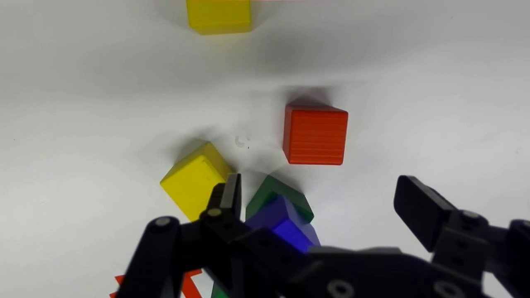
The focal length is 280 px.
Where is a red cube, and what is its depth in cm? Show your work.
Location: (315, 125)
Endpoints: (313, 164), (316, 106)
Apparent size = √((316 − 313)² + (164 − 106)²) = 58 px
Physical size ≈ 5.2 cm
Distance from the camera = focal length × physical size / apparent size = 280 × 5.2 / 58 = 25.1 cm
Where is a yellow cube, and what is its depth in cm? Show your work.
Location: (218, 17)
Endpoints: (188, 17), (251, 17)
Apparent size = 251 − 188 = 63 px
Physical size ≈ 4.9 cm
Distance from the camera = focal length × physical size / apparent size = 280 × 4.9 / 63 = 21.8 cm
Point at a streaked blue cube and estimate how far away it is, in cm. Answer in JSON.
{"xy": [278, 217], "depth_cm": 22.4}
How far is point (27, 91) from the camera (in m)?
0.280
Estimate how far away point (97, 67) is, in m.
0.277
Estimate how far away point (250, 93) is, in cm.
28.8
